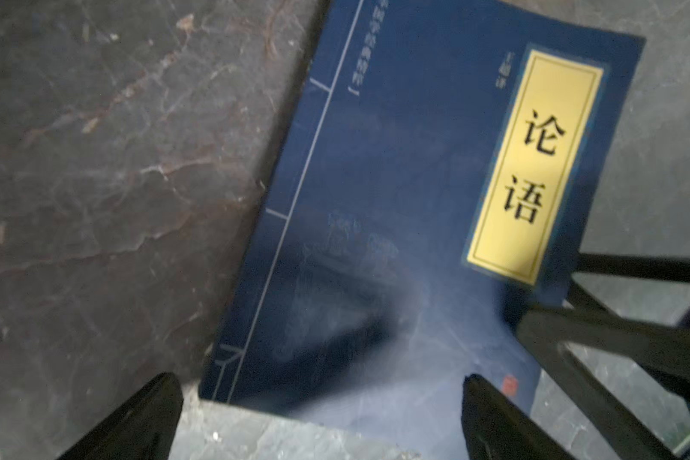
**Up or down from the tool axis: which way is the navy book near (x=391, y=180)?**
Up.

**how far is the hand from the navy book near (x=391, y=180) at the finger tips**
7.8 centimeters.

